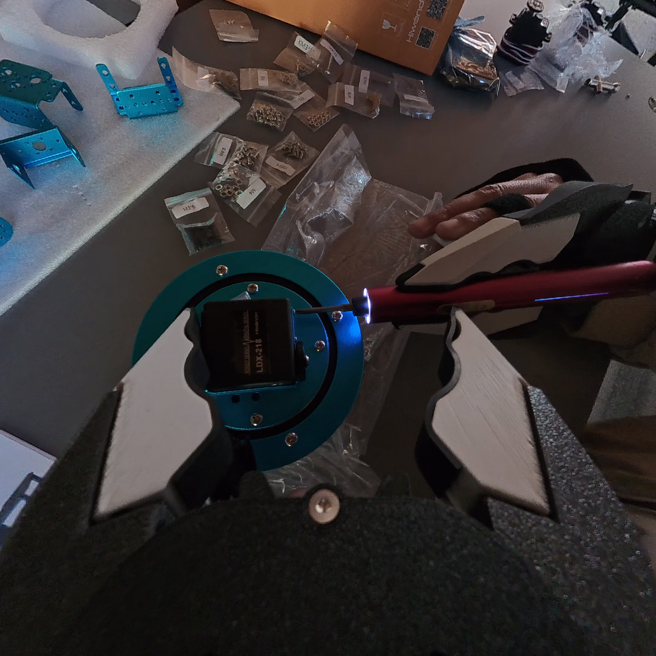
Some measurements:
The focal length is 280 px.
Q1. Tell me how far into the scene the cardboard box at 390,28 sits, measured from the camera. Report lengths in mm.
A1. 298 millimetres

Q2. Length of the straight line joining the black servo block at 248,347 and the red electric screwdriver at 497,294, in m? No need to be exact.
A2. 0.13 metres

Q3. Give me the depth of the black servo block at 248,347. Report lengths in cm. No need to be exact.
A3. 12 centimetres

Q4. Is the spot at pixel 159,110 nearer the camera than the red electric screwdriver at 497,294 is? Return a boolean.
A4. false

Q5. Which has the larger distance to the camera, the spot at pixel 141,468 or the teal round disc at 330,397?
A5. the teal round disc at 330,397

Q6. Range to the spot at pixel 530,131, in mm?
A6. 335 millimetres

